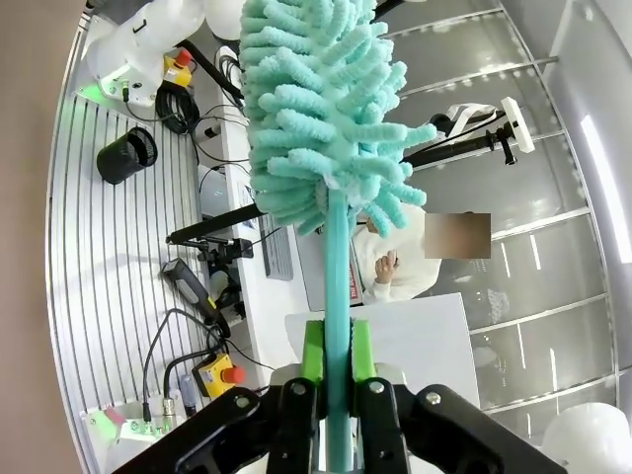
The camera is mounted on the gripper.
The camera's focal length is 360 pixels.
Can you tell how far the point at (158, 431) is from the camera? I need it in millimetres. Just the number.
493

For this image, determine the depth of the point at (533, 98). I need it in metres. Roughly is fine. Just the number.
2.36

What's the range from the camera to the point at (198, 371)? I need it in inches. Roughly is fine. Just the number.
28

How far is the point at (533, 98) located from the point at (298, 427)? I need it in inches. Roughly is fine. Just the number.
123

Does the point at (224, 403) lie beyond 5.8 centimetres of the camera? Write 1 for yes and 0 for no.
1

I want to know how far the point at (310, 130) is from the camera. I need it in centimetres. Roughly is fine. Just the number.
12

